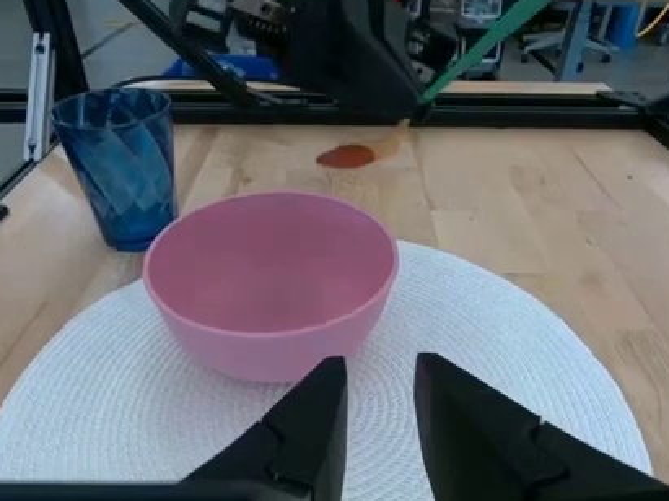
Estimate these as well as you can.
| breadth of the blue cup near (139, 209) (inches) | 3 |
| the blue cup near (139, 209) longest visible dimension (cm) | 13 |
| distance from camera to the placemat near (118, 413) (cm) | 31 |
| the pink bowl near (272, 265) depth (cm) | 39 |
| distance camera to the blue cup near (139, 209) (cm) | 42 |
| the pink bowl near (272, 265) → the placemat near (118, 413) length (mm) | 146 |
